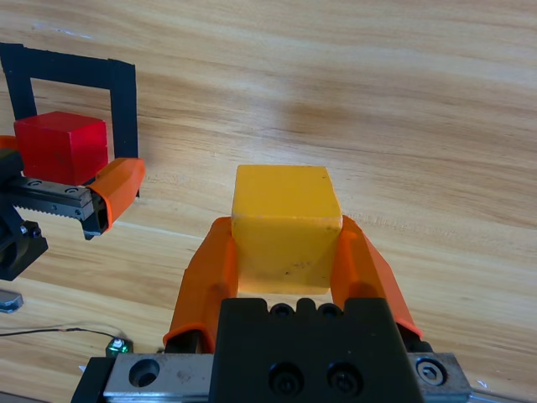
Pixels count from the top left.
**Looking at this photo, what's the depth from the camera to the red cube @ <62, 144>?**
~21.4 centimeters.

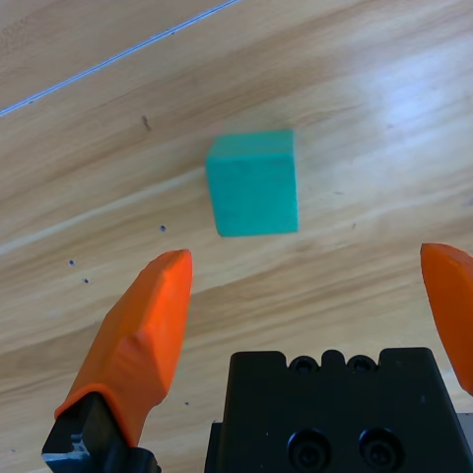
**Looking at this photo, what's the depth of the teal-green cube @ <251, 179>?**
~17.5 centimeters.

